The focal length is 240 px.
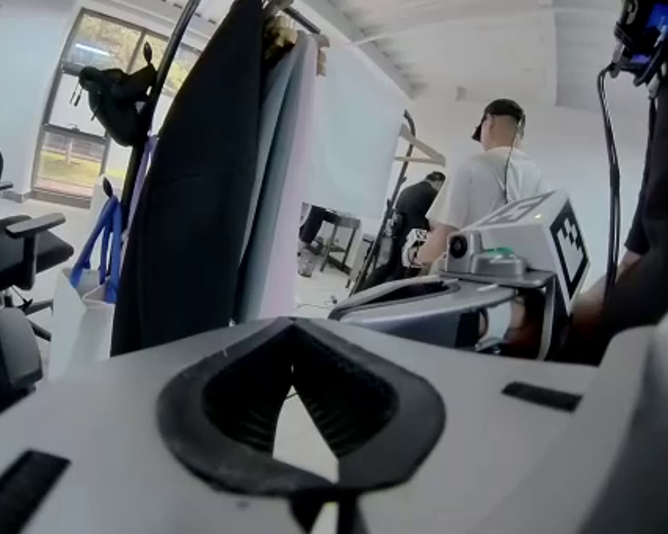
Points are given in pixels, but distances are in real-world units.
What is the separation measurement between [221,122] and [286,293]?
274 millimetres

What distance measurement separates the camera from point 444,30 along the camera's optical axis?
1560 mm

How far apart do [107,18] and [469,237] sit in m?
4.272

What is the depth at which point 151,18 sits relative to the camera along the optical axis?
4.290 feet

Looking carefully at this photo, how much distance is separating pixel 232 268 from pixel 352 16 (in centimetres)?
293.9

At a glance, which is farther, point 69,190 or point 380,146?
point 69,190

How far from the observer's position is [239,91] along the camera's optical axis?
20.6cm

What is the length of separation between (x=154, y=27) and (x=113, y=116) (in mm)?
3565

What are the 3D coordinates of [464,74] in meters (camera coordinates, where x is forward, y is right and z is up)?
(2.202, 1.769, 2.231)

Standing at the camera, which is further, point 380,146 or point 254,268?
point 380,146

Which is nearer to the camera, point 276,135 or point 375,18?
point 276,135

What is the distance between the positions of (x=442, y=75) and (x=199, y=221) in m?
3.594

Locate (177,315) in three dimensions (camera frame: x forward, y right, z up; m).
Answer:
(0.255, -0.184, -0.068)

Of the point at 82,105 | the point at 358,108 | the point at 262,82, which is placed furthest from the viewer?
the point at 82,105

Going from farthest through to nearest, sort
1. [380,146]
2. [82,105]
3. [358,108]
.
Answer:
[82,105] > [380,146] > [358,108]

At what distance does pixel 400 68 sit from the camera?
247.7 cm

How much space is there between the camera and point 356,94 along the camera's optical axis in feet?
2.184

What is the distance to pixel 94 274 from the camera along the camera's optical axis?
1.253ft

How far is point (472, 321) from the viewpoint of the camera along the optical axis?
123 mm

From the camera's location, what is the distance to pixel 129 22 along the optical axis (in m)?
1.256

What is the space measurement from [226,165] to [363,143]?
0.677 metres

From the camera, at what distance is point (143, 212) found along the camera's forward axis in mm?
206

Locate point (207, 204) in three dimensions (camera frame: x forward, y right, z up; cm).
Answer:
(23.3, -14.1, 6.6)
